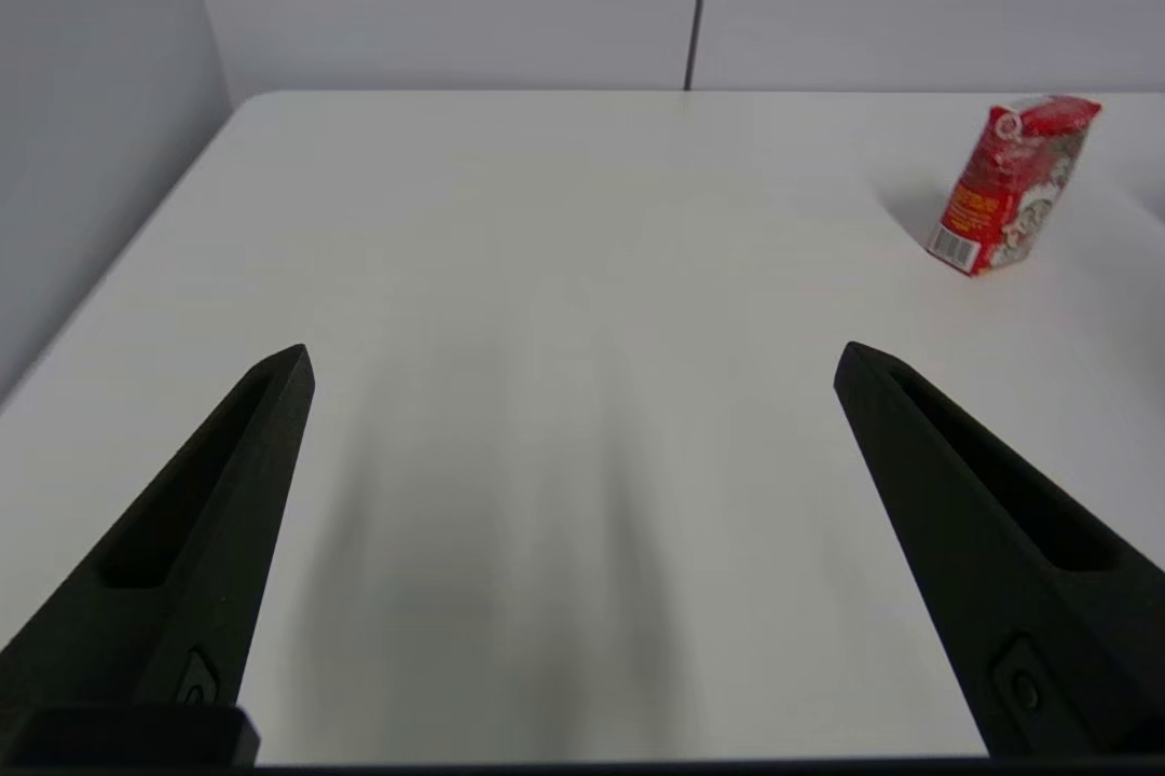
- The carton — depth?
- Around 35.8 cm.
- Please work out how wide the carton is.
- Around 5.4 cm.
